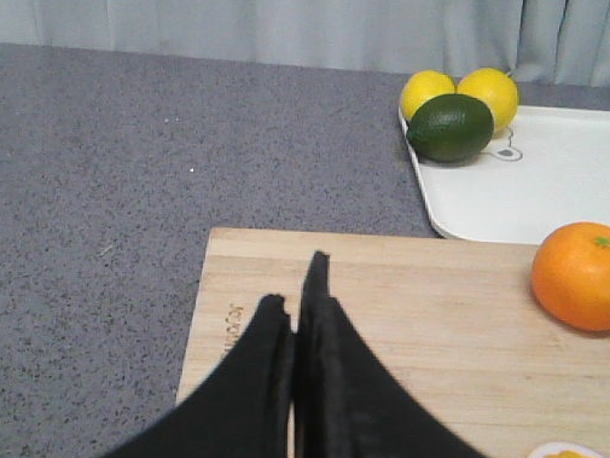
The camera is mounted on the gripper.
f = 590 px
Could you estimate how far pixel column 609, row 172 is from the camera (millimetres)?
Pixel column 609, row 172 sits about 599 mm away.
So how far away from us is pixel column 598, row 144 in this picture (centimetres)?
Pixel column 598, row 144 sits about 65 cm away.
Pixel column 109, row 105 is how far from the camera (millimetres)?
Approximately 641 mm.
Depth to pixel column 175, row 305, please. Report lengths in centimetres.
Pixel column 175, row 305 sits about 41 cm away.
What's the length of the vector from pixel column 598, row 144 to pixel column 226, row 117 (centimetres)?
~41 cm
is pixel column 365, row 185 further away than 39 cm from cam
Yes
